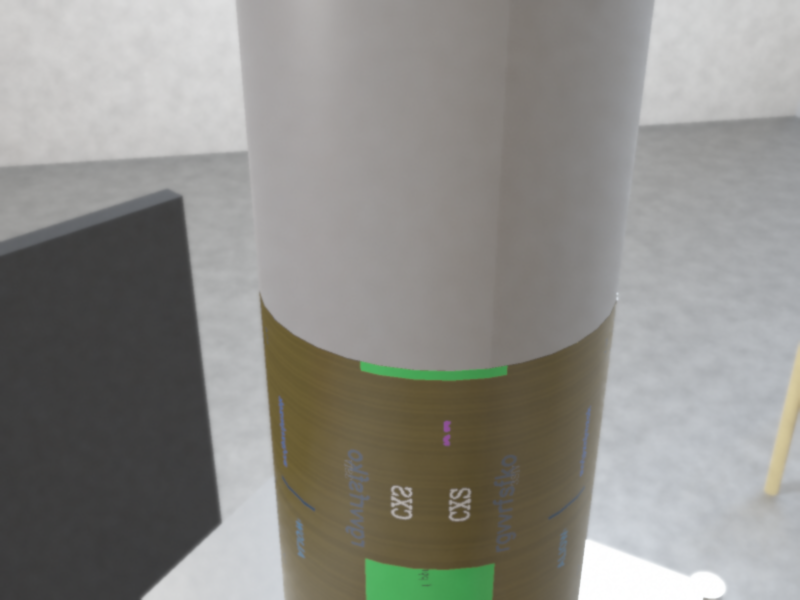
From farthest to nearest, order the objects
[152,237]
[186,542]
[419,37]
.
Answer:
[186,542] → [152,237] → [419,37]

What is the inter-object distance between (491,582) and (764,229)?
3033 millimetres

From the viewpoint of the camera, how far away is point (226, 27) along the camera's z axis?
3.41 metres

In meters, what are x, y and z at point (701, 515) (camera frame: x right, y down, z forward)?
(0.592, 0.423, 1.880)

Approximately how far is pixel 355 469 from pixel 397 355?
0.03 meters

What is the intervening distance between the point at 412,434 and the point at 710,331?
7.934 feet

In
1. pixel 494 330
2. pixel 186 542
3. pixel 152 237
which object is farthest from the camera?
pixel 186 542

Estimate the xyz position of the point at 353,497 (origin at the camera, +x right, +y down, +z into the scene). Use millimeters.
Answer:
(-11, 46, 222)

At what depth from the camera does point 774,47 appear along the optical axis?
12.596 ft

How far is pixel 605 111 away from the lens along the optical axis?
0.18 meters

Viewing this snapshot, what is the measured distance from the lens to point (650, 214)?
3.13m

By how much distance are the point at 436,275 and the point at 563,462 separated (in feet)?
0.21

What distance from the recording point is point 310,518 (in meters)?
0.24

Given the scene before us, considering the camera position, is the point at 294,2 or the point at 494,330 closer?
the point at 294,2

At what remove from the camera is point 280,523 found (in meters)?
0.26

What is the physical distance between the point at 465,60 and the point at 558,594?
0.15 m

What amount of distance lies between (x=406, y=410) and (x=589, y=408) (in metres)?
0.05

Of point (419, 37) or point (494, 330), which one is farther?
point (494, 330)

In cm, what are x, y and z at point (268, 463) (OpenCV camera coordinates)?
(-27.8, 34.5, 202.0)

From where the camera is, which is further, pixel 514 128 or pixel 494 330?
pixel 494 330

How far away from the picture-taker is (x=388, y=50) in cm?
16.8

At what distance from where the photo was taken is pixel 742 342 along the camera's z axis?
244.0cm

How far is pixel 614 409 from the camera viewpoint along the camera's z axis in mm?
2188
